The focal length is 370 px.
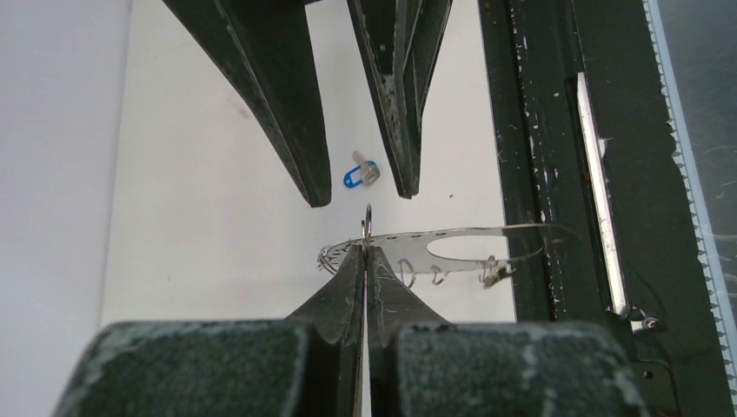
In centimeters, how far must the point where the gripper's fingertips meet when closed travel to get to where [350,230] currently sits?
32.2

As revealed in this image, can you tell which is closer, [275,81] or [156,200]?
[275,81]

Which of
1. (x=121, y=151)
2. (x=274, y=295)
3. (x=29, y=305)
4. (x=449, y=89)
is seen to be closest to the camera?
(x=449, y=89)

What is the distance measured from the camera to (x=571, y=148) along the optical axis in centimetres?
36.9

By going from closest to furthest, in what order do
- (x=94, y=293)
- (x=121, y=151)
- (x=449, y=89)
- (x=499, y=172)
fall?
(x=499, y=172)
(x=449, y=89)
(x=94, y=293)
(x=121, y=151)

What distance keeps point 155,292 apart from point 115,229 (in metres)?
0.176

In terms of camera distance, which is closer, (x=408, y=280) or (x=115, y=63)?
(x=408, y=280)

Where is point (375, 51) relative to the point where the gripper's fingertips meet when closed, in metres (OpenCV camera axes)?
(0.003, -0.058, -0.053)

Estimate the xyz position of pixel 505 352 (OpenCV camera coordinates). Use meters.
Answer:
(0.012, 0.012, 0.032)

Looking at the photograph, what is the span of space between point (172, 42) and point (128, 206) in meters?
0.325

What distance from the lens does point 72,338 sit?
2.075ft

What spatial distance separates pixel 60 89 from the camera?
2.184 feet

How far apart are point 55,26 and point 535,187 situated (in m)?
0.855

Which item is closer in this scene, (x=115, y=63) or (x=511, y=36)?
(x=511, y=36)

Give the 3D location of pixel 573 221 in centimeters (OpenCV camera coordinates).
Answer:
(19.6, 1.2, 35.9)

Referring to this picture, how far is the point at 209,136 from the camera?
62.0 centimetres

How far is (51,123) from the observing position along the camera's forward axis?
2.126 feet

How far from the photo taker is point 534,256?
1.228 ft

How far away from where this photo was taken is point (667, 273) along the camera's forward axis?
0.319 metres

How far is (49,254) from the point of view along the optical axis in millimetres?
620

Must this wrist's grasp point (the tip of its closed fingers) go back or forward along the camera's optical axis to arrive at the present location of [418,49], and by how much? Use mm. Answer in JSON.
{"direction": "back", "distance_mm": 29}

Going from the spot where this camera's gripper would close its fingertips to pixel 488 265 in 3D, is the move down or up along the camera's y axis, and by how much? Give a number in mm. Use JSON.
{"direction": "down", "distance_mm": 40}

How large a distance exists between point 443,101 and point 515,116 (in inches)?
3.37

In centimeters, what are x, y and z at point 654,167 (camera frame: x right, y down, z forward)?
(25.7, -3.9, 33.5)

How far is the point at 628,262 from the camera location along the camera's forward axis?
332 mm

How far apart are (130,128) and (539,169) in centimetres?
74.0

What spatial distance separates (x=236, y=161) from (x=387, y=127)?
522 millimetres
